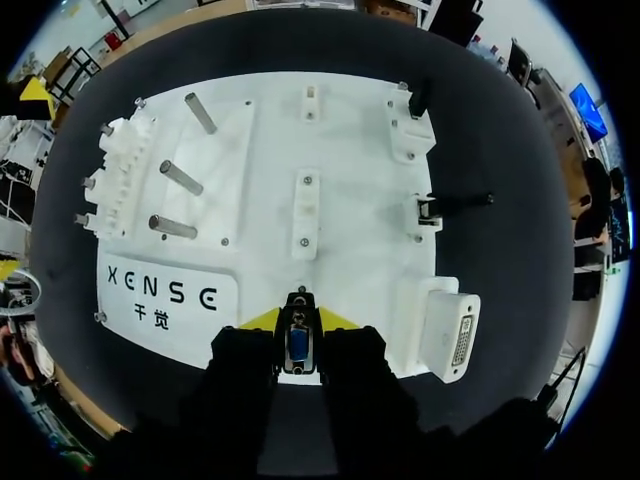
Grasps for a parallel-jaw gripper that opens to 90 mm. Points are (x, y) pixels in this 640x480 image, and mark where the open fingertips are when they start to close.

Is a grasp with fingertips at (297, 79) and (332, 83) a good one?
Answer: No

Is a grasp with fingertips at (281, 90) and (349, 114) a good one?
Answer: Yes

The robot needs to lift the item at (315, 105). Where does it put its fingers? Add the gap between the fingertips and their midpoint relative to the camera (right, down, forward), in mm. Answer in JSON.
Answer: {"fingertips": [[287, 105], [332, 106]], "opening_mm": 36, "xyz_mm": [1, -101, 146]}

